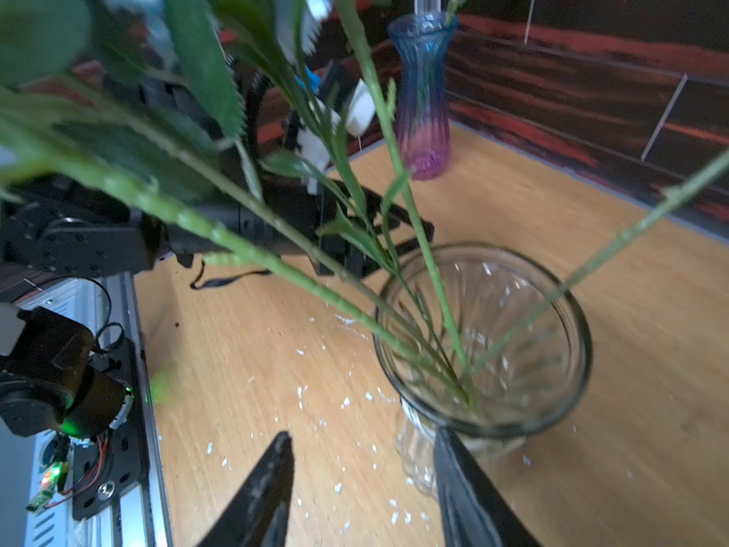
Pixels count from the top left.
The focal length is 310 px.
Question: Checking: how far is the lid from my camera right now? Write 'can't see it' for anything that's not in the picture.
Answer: can't see it

